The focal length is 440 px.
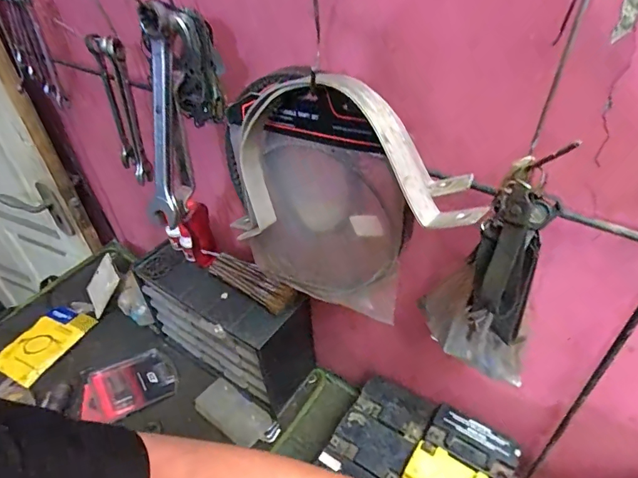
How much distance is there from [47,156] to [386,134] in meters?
0.87

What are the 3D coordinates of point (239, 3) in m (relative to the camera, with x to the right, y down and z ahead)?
(-0.113, -0.334, 0.624)

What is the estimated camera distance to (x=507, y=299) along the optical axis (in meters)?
0.36

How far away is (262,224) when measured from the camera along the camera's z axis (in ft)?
1.60

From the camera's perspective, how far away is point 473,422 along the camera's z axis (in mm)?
610

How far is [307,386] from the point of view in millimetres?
792

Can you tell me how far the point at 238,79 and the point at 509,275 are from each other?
40.8 centimetres

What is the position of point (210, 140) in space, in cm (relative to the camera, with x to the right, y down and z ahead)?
(-14.6, -13.3, 59.3)

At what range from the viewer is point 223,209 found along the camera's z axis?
2.536 ft

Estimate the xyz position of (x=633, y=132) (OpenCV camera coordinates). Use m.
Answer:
(0.243, -0.082, 0.340)

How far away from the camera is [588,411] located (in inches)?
20.50

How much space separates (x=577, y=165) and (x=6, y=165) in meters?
1.14

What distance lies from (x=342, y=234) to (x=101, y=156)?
697 mm

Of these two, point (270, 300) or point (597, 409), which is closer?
point (597, 409)

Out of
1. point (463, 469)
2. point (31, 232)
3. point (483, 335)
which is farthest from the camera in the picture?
point (31, 232)

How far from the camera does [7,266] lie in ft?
4.74

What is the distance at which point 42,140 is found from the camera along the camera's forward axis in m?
0.90

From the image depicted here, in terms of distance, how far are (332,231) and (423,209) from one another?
6.28 inches

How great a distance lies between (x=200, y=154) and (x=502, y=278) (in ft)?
1.45

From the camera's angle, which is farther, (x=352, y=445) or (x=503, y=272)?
(x=352, y=445)

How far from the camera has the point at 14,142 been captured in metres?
0.93

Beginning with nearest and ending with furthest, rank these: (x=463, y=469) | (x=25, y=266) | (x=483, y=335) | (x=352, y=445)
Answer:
1. (x=483, y=335)
2. (x=463, y=469)
3. (x=352, y=445)
4. (x=25, y=266)

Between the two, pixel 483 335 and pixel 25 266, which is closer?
pixel 483 335
